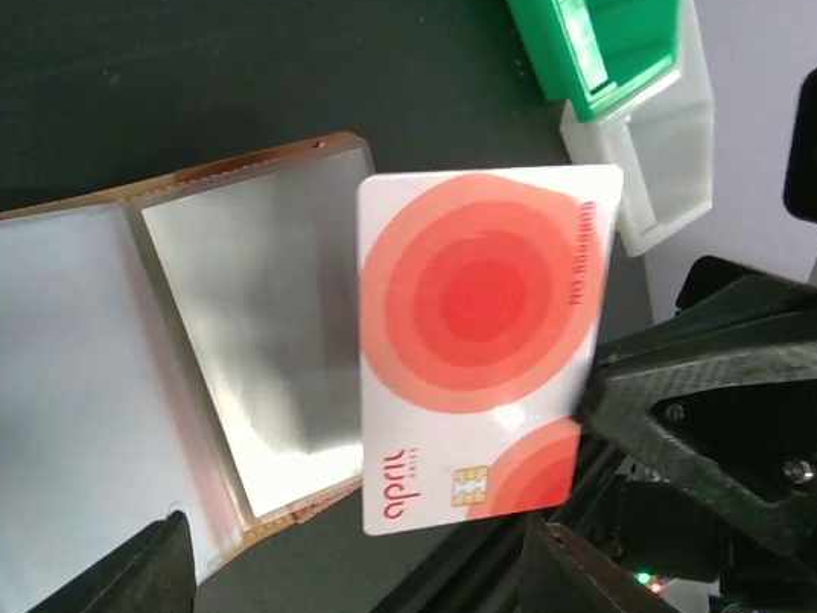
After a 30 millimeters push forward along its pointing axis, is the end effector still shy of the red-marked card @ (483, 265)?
Yes

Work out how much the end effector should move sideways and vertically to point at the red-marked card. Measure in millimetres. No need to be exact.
Right 24 millimeters / up 35 millimeters

